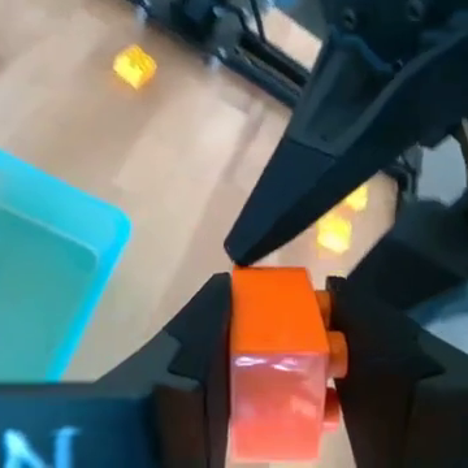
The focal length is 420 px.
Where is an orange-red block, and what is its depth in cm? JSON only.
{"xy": [271, 350], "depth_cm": 8.0}
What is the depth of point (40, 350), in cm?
31.7
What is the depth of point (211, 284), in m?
0.103
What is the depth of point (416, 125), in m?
0.102
